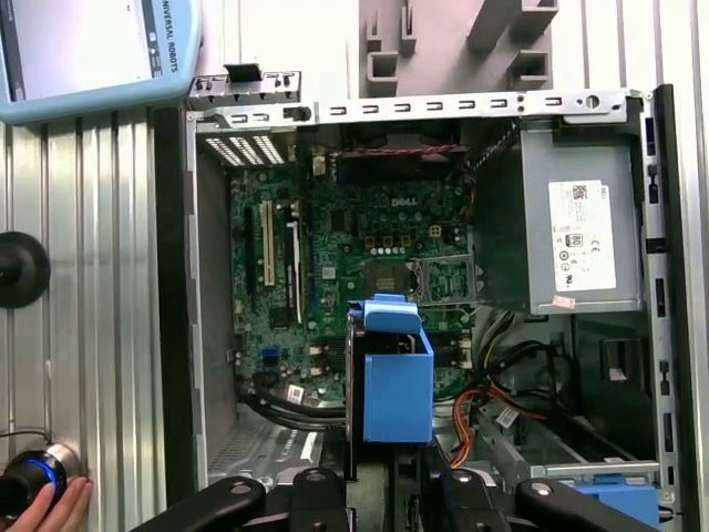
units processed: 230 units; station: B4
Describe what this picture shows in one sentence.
A robot gripper with a blue part between its fingers is above an open desktop computer case lying on a ribbed metal surface, with a person's hand visible at the lower left.
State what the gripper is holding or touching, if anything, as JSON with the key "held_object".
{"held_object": "blue plastic part"}
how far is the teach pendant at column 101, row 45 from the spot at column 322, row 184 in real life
275 mm
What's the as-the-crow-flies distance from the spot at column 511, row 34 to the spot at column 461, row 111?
240 mm
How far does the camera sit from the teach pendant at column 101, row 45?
454 mm
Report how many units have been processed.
230 units
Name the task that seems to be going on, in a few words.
Taking apart a desktop computer
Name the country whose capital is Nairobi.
Kenya
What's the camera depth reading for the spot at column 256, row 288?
450 mm
